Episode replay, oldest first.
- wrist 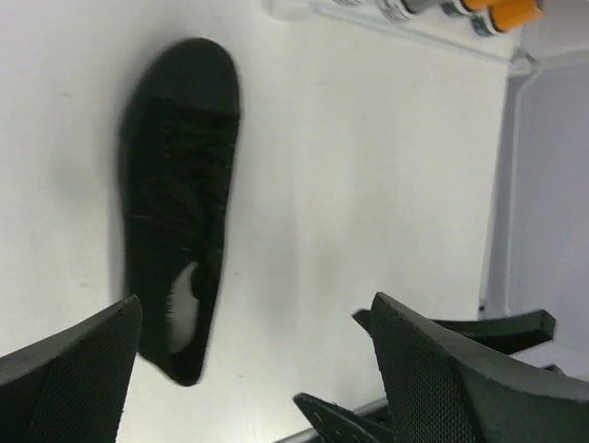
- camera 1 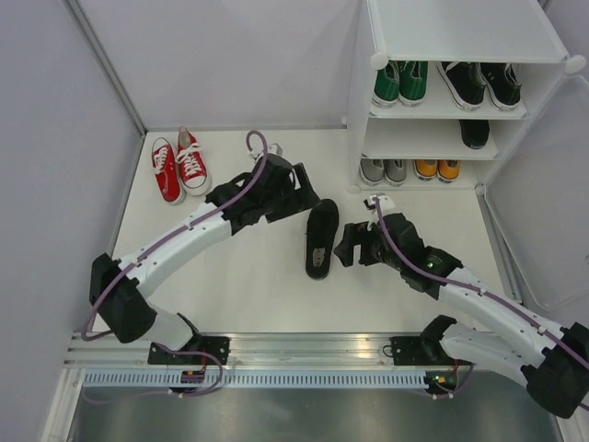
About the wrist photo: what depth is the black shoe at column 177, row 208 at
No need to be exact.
The black shoe at column 177, row 208 sits about 0.30 m away.

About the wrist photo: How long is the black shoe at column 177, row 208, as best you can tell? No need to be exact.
Roughly 0.25 m at its longest.

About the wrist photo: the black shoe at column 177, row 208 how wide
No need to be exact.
The black shoe at column 177, row 208: about 0.08 m.

